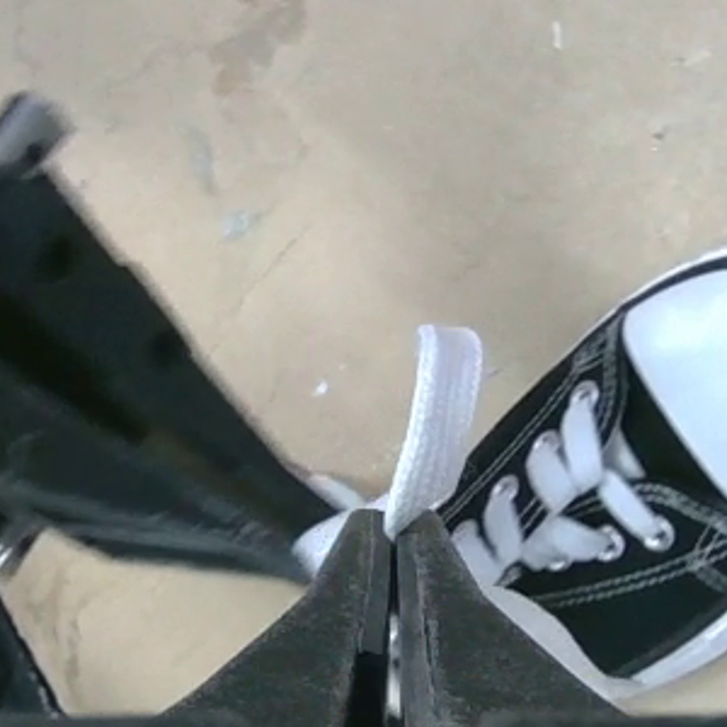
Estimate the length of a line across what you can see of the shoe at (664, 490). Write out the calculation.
True size ≈ 9.6 cm
Edge pixels: (615, 310), (712, 661)
Size in pixels = sqrt((712 - 615)^2 + (661 - 310)^2) = 364 px
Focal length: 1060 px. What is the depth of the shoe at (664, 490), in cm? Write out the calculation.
Depth = focal length * true size / size in pixels = 1060 * 9.6 / 364 = 28.0 cm
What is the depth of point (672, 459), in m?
0.268
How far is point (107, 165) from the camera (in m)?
0.497
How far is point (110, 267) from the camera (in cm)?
20.2
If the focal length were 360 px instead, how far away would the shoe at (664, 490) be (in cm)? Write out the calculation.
Depth = focal length * true size / size in pixels = 360 * 9.6 / 364 = 9.5 cm
